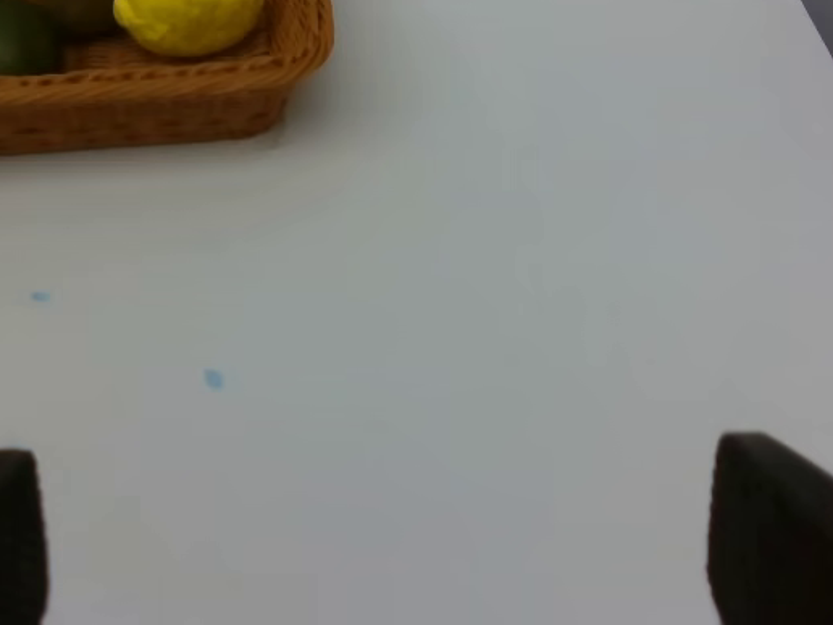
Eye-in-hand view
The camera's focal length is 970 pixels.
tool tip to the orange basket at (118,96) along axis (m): 0.37
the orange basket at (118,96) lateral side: left
